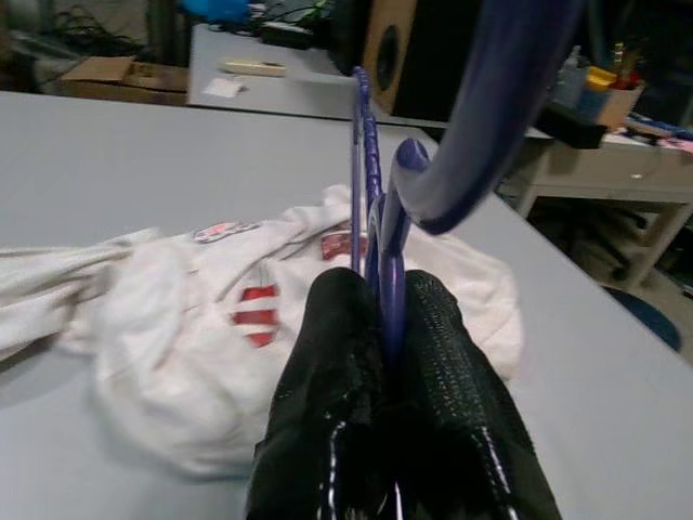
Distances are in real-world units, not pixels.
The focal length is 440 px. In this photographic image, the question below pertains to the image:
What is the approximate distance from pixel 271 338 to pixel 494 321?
18.6 cm

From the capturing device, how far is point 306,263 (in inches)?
13.21

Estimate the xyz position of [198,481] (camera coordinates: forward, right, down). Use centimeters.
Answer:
(20.9, -6.9, 10.5)

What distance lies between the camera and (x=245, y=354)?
0.815ft

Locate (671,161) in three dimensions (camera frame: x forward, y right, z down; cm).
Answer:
(97.0, 72.1, -21.5)

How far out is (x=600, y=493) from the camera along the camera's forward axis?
0.818 ft

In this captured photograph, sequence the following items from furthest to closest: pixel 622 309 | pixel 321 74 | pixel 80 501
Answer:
pixel 321 74 → pixel 622 309 → pixel 80 501

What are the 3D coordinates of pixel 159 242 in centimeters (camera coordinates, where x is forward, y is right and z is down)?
(30.8, -12.9, -1.2)

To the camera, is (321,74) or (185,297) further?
(321,74)

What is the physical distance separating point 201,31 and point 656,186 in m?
1.17

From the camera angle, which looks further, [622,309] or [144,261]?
[622,309]

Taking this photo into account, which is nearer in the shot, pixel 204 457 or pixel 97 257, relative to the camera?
pixel 204 457

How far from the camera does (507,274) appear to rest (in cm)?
40.7

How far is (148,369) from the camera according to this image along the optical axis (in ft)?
0.75

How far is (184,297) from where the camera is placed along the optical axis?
0.27 metres

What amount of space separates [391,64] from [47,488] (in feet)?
2.57

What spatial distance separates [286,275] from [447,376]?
0.26 meters

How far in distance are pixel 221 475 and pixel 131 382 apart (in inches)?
2.55

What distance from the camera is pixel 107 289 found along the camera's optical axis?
0.917 feet

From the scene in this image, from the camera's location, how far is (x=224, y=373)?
0.768 ft

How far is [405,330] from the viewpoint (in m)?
0.07

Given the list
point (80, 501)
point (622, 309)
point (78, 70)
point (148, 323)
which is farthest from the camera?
point (78, 70)

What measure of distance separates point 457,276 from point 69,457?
30.4 cm
